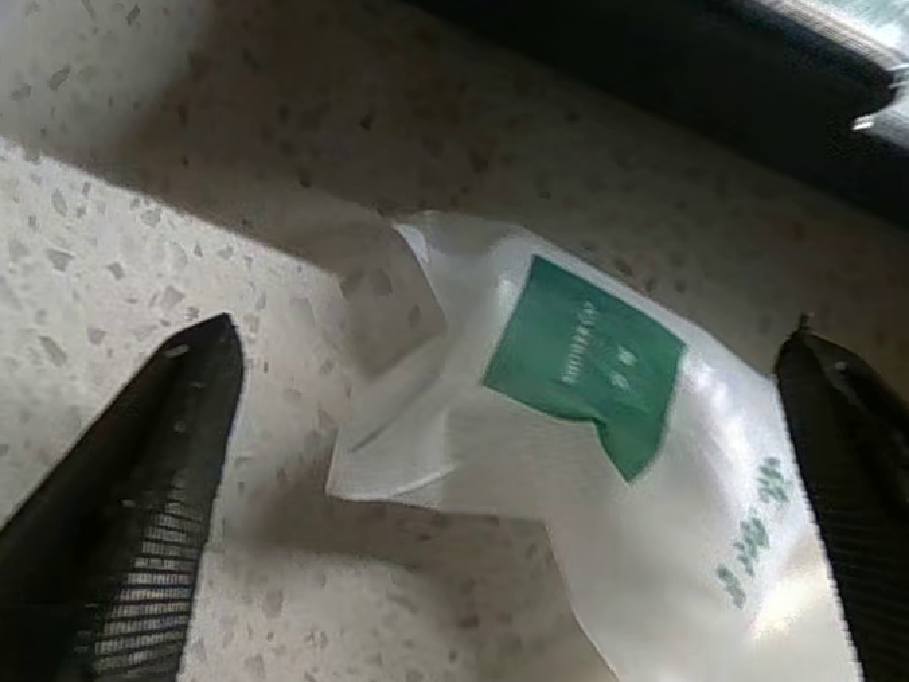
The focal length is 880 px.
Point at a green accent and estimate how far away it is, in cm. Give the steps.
Location: (585, 355)
Edges: (509, 319), (665, 415)
Span in pixels = √((665 - 509)² + (415 - 319)²) = 183 px
Actual span ≈ 2.7 cm
Depth = focal length × actual span / span in pixels = 880 × 2.7 / 183 = 13.0 cm
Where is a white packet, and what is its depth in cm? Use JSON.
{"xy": [574, 416], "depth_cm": 12.0}
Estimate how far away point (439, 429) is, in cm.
12.0
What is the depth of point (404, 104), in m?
0.152
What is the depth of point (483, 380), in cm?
11.7
